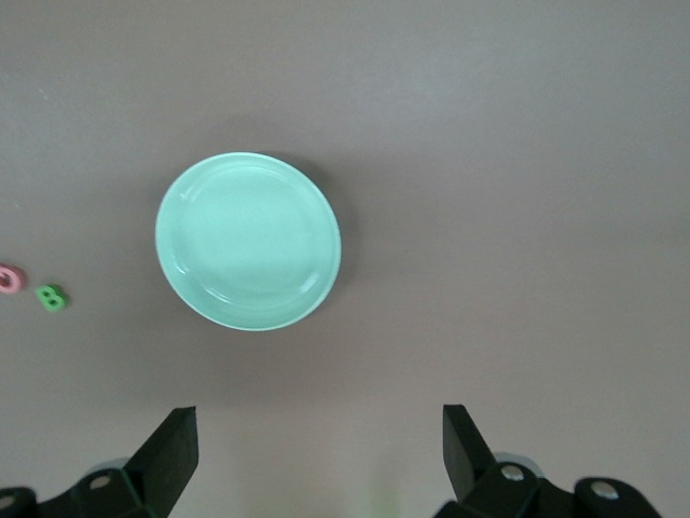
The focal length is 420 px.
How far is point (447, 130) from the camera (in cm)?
43.1
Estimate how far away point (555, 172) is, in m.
0.440
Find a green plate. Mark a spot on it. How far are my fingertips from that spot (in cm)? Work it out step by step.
Where the fingertips would meet: pixel (320, 412), depth ≈ 16.4 cm
Green plate: pixel (248, 234), depth ≈ 46.7 cm
Forward = object depth − fingertip depth = 46.7 − 16.4 = 30.3 cm
Right of the fingertips ≈ -10.0 cm
Down from the fingertips ≈ -8.9 cm
Straight-line distance = √(forward² + right² + down²) = √(30.3² + (-10.0)² + (-8.9)²) = 33.1 cm
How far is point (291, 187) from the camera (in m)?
0.447
